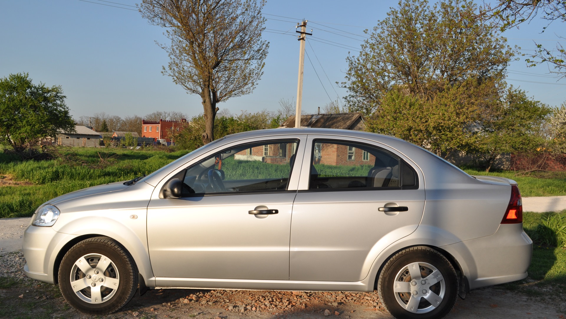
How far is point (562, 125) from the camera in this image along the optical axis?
31062 millimetres

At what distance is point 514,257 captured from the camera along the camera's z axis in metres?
3.62

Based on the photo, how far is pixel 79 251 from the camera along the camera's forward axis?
3670 mm

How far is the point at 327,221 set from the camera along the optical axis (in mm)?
3564

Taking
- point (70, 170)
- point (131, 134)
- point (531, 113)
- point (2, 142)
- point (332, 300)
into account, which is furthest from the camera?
point (131, 134)

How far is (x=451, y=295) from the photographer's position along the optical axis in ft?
11.7

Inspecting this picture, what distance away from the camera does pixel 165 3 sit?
972 inches

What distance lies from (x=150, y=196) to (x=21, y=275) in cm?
247

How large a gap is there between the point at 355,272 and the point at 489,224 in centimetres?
129

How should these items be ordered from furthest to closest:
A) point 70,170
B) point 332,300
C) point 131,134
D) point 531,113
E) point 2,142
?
point 131,134, point 531,113, point 2,142, point 70,170, point 332,300

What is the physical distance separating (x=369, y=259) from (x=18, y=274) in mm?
4240

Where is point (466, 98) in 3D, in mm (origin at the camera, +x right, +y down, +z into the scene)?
(14092, -4682, 30703)

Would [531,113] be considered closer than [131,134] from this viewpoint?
Yes

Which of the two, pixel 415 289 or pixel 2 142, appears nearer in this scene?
pixel 415 289

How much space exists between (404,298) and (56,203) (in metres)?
3.40

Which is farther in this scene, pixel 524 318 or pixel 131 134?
pixel 131 134

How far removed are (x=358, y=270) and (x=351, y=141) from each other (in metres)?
1.22

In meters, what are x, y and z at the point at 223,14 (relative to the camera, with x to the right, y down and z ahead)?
(-3.72, -9.14, 25.12)

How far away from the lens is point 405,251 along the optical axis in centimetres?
357

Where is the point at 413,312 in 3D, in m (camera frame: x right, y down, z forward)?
(1.17, 1.37, 3.58)

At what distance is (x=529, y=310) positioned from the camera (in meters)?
4.09

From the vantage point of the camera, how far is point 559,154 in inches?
1143

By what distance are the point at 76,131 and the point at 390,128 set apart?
64.4ft
